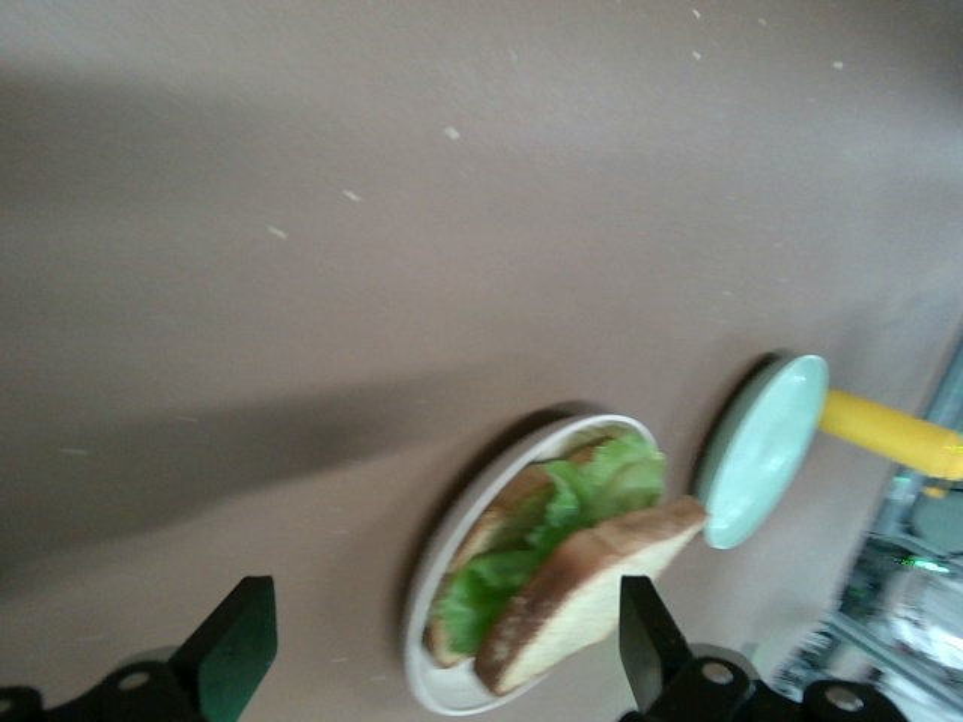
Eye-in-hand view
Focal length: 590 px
Lateral shift needed to align the end effector with the lettuce at <620, 482>? Tell me briefly. Roughly 89 millimetres to the right for the lettuce at <620, 482>.
Please tell me how far I should go up or down in the tool frame to center on the slice at <563, 612>. Tell me briefly. Roughly 51 millimetres down.
Give me the side offset to the slice at <563, 612>, measured from the fingertips. Tell me briefly. Roughly 43 millimetres to the right.
